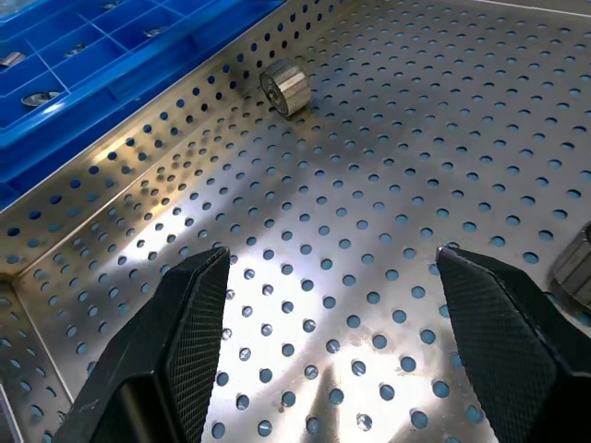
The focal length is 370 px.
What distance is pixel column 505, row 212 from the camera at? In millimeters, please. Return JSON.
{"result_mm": 192}

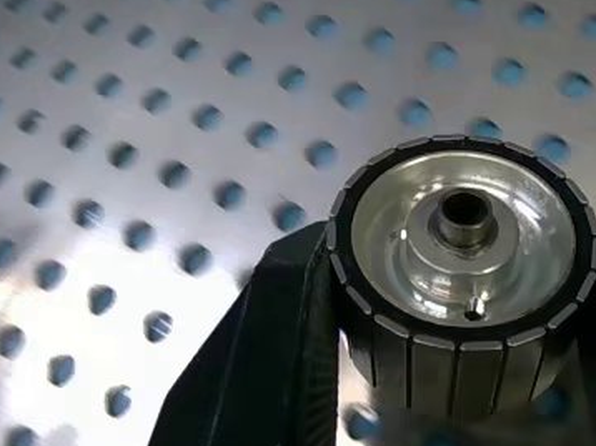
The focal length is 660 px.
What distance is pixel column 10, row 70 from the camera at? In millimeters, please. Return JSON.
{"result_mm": 194}

